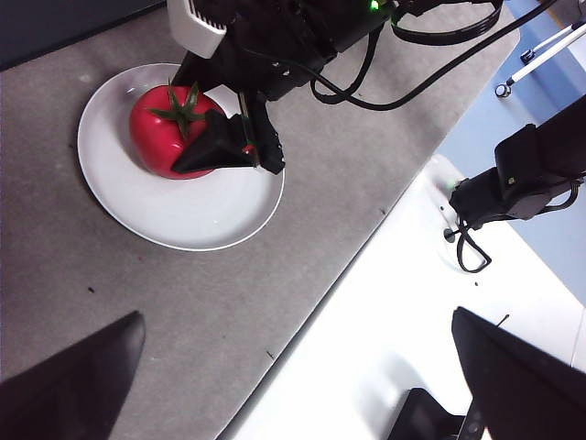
### If the camera were level and pointing due north, would the tomato at 159,112 be toward the east or west?
west

### Dragging the tomato at 159,112 to the left in the image: toward the centre or away from the centre?
away from the centre

